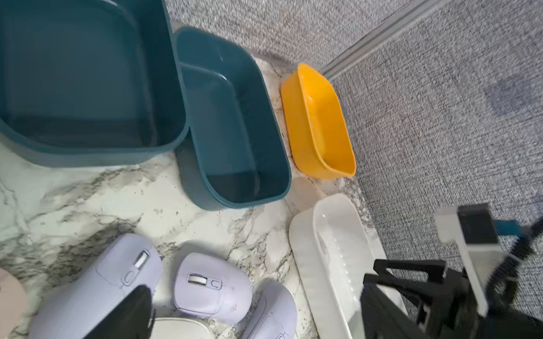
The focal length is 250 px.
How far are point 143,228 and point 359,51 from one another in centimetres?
70.7

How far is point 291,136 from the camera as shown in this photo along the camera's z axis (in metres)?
0.511

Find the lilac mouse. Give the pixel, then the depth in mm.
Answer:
(212,287), 272 mm

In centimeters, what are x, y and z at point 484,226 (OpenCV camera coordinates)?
(19.6, 4.8, 25.6)

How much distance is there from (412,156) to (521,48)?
28.7cm

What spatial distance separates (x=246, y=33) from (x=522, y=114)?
0.597 meters

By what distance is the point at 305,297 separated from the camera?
42.0cm

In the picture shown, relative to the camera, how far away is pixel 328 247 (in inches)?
19.83

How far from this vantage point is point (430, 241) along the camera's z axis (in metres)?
0.687

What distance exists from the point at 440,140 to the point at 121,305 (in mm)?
742

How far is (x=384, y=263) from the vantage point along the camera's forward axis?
0.308 meters

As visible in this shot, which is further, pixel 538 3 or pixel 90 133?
pixel 538 3

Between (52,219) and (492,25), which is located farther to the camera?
(492,25)

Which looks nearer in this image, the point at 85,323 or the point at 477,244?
the point at 85,323

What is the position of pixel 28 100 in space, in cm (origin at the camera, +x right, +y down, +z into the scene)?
(-23.1, -6.1, 21.7)

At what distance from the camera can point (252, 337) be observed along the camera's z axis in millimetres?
304

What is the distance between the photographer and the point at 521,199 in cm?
58.0

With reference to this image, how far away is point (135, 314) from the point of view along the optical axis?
3.25 inches
